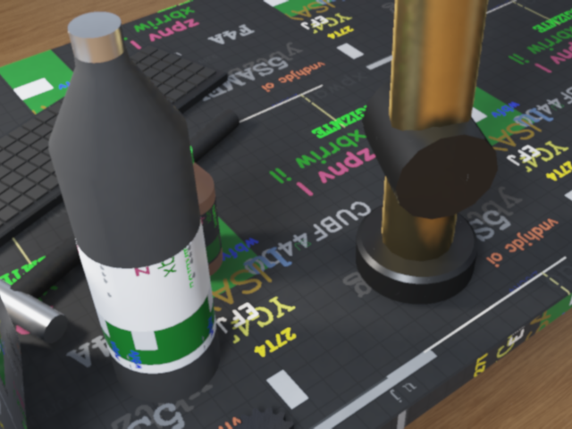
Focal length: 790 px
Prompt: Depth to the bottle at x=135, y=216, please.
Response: 19.5in

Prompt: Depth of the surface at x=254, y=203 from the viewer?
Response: 31.6in

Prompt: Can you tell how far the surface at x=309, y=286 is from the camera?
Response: 28.2in

